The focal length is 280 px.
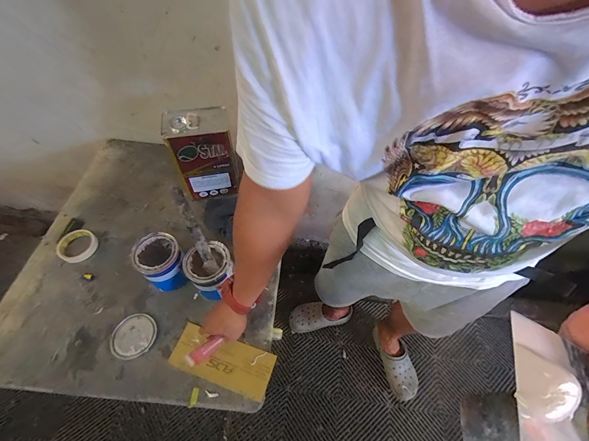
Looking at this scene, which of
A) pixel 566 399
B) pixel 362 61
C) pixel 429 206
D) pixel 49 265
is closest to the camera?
pixel 362 61

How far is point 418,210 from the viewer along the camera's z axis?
345mm

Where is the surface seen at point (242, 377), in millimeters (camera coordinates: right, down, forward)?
(-114, 341, 606)

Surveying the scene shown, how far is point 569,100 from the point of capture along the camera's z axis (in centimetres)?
19.0

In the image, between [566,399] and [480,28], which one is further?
[566,399]

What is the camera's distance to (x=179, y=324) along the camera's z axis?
0.67m

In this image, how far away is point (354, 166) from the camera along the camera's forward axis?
0.31 metres

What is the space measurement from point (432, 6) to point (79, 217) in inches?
38.85

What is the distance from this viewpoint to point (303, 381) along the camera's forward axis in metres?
1.15

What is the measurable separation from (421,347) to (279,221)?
1.15 meters

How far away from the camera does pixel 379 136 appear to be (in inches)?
10.16

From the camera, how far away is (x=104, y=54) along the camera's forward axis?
0.83 meters

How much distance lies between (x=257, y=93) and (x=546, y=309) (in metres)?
1.58

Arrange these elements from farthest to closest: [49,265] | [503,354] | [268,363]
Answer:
[503,354] → [49,265] → [268,363]

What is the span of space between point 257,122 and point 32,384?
760mm

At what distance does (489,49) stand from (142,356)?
76.8 cm

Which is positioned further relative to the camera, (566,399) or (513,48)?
(566,399)

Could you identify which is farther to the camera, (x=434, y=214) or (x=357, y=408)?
(x=357, y=408)

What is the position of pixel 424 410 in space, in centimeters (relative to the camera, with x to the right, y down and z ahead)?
(51.4, 75.1, 109.8)

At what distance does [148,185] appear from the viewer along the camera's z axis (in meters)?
0.91

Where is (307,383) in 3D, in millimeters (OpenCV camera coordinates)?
(52, 669, 1142)

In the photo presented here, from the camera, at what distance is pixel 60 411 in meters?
1.08

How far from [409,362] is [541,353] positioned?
39.89 inches
